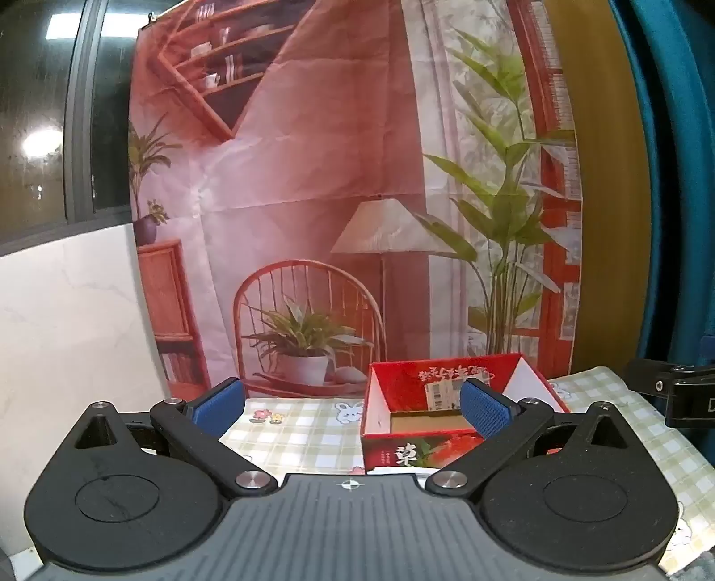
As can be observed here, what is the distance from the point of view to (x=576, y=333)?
2.354 ft

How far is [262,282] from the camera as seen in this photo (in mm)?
824

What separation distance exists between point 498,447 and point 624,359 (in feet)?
3.321

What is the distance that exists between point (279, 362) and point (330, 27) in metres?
0.886

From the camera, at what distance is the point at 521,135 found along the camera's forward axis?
616 mm

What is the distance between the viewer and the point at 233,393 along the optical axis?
122 millimetres

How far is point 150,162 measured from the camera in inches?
30.86

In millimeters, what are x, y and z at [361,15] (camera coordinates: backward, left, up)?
(-586, -21, 694)

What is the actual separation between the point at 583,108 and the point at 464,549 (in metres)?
0.939

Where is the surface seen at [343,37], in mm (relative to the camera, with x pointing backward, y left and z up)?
(-612, 22, 633)

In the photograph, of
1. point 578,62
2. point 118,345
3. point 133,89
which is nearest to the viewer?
point 578,62

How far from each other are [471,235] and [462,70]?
39.6cm

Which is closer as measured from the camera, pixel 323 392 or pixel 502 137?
pixel 502 137

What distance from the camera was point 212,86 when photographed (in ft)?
2.287

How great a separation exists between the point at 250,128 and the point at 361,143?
0.285 meters

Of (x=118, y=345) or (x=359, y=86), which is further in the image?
(x=118, y=345)

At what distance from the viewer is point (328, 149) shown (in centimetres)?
70.5

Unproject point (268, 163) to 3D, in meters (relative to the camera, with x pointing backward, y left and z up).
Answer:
(-0.737, 0.202, 0.333)

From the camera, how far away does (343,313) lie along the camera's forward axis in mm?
808

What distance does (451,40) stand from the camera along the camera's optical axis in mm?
579

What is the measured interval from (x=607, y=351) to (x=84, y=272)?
1.599 metres

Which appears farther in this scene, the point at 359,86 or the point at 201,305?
the point at 201,305

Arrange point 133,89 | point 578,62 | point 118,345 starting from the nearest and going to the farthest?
1. point 578,62
2. point 133,89
3. point 118,345
